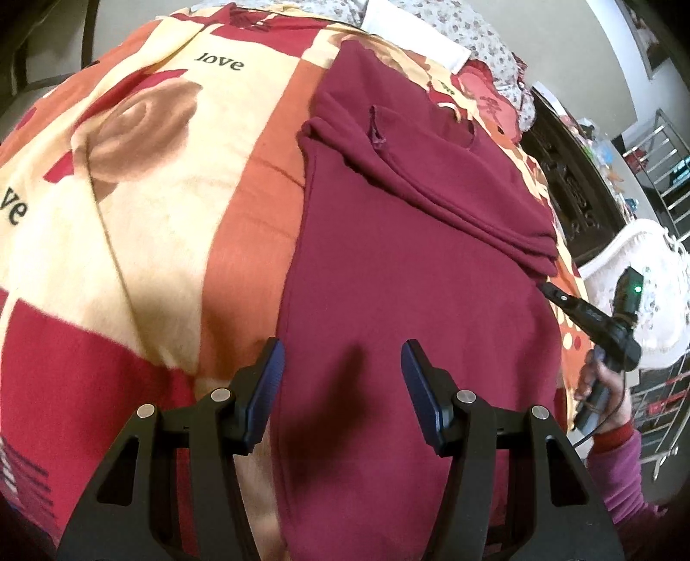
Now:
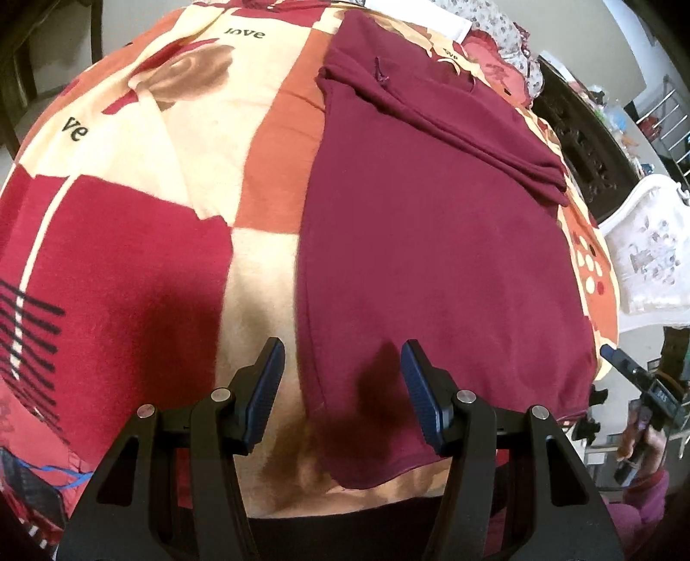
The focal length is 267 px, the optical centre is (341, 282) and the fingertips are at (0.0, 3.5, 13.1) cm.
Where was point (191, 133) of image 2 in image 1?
[135, 238]
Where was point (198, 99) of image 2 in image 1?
[146, 177]
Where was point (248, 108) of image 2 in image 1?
[208, 191]
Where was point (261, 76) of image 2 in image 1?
[230, 133]
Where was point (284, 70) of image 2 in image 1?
[260, 123]
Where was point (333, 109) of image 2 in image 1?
[315, 188]
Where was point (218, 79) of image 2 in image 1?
[174, 140]
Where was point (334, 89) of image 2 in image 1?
[318, 155]
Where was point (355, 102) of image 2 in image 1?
[344, 176]
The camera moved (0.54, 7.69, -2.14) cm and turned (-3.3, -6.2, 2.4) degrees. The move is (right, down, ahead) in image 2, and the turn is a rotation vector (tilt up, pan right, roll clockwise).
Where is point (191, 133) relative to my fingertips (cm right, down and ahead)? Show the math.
Same point in image 1: (135, 238)
Lens distortion: too large to triangulate
Estimated depth: about 14.2 cm
Right of the camera: about -10.4 cm
Down from the camera: about -10.3 cm
Offset = (right, down, depth) - fingertips = (-10.4, -10.3, 14.2) - (0.0, 3.5, 13.1) = (-10.4, -13.8, 1.1) cm
If I closed now, would that point be between the fingertips? no
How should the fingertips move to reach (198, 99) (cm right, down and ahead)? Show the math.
Same point in image 1: (146, 177)
Lens distortion: too large to triangulate
Estimated depth: about 14.9 cm
Right of the camera: about -11.2 cm
Down from the camera: about -14.3 cm
Offset = (right, down, depth) - fingertips = (-11.2, -14.3, 14.9) - (0.0, 3.5, 13.1) = (-11.2, -17.8, 1.8) cm
If I closed now, would that point be between the fingertips? no
